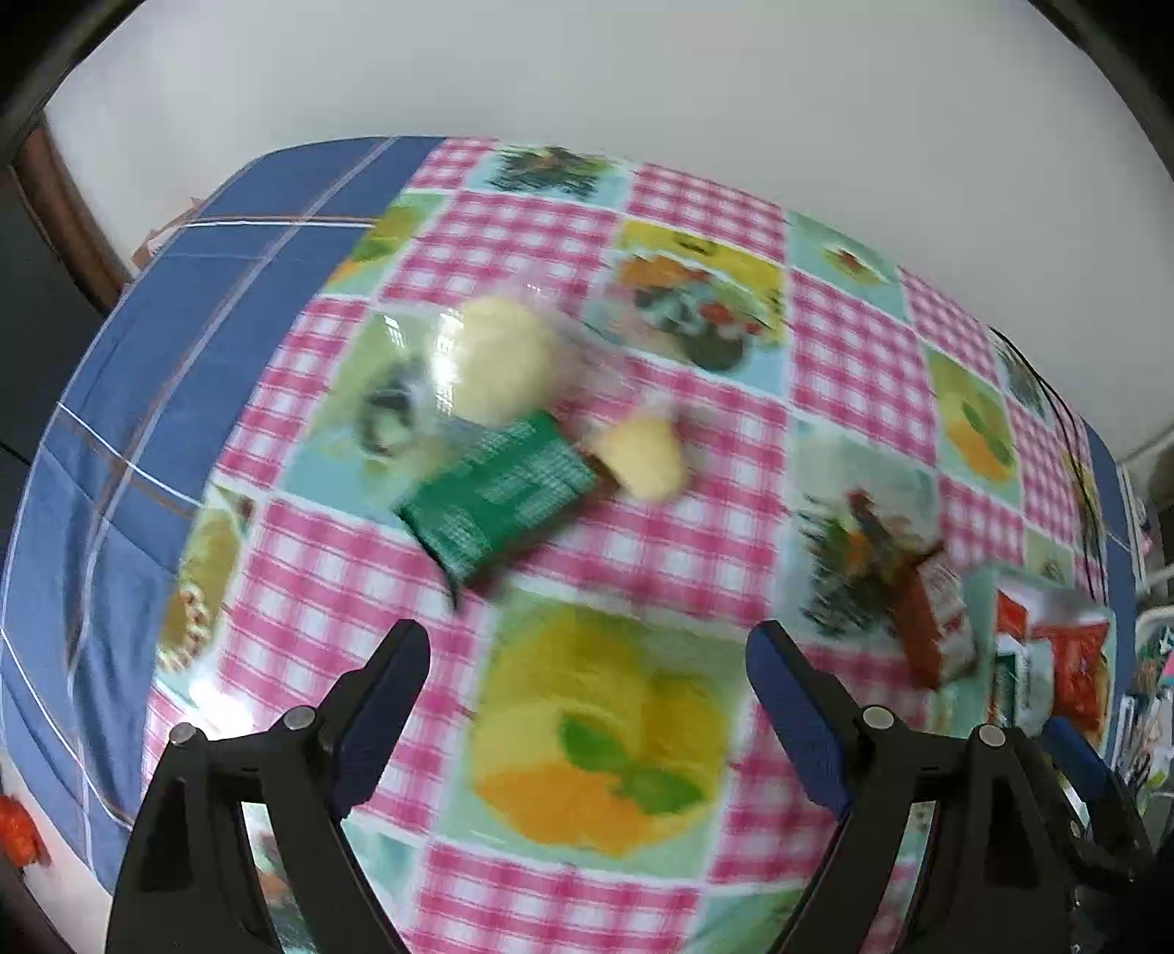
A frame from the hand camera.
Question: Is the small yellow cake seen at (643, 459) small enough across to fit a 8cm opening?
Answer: Yes

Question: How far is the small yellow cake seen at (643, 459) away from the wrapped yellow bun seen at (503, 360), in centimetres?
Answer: 7.0cm

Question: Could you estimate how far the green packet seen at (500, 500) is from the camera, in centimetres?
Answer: 17.1cm

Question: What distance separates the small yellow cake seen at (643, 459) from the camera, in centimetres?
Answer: 18.2cm

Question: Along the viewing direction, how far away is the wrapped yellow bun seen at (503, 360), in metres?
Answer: 0.173m

